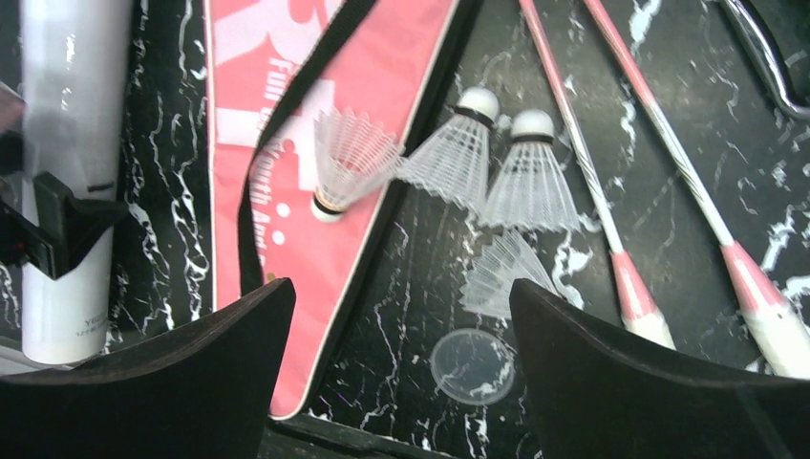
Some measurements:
Could you work out the 3D offset from the gripper's fingertips to the white shuttlecock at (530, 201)? Three numbers please, in mm, along the camera axes: x right, y up, z backward.
Answer:
(75, 39, -94)
Give the position of the white tube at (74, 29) in the camera frame (x right, y up, z backward), in mm.
Answer:
(-250, 155, -308)
